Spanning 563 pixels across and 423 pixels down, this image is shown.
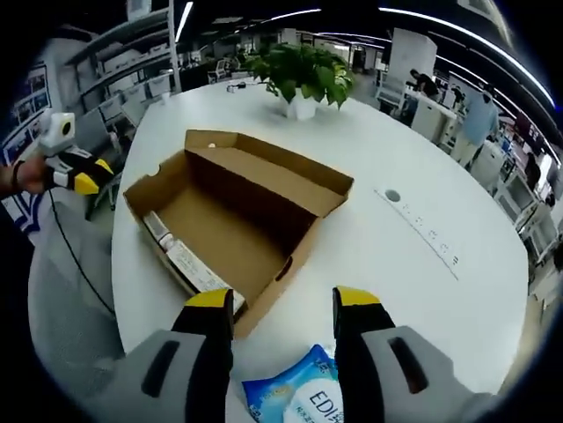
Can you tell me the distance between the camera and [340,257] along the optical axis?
0.272 metres

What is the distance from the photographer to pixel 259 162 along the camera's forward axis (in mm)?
365

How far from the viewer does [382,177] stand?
0.410 metres

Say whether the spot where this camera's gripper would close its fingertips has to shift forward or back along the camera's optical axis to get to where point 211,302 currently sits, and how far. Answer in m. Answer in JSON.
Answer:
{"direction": "back", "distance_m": 0.041}

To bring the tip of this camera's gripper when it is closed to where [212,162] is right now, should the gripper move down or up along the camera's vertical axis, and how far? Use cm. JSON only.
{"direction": "up", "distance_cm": 13.0}

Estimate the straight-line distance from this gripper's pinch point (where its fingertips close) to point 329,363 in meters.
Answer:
0.117

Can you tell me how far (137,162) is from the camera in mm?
458

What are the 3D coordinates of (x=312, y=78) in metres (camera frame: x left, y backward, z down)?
(-0.094, -0.465, -0.398)

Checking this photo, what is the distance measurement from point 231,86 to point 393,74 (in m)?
4.872

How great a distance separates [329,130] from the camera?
56.7 cm

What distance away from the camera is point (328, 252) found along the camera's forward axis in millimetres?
279

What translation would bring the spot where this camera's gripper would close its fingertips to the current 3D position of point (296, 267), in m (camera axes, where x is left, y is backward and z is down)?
(-0.007, -0.098, 0.019)

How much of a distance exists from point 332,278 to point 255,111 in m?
0.686

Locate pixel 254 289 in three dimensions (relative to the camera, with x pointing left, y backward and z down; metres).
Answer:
(0.037, -0.232, 0.109)

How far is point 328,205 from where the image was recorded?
25.3 cm

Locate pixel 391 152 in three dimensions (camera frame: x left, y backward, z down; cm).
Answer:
(-34.5, -49.8, -17.6)

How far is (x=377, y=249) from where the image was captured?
0.918 feet

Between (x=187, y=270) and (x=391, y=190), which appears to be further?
(x=391, y=190)

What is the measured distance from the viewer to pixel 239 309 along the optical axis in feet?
0.537

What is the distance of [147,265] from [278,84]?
23.35 inches

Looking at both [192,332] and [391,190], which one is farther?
[391,190]

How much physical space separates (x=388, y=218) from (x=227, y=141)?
395mm

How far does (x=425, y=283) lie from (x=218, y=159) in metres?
0.421

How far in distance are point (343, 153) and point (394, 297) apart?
37.8 cm

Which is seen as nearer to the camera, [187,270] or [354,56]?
[187,270]

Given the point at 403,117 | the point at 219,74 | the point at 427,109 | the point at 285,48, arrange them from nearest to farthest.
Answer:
the point at 285,48
the point at 427,109
the point at 403,117
the point at 219,74

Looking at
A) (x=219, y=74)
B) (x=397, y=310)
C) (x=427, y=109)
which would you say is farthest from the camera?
(x=219, y=74)
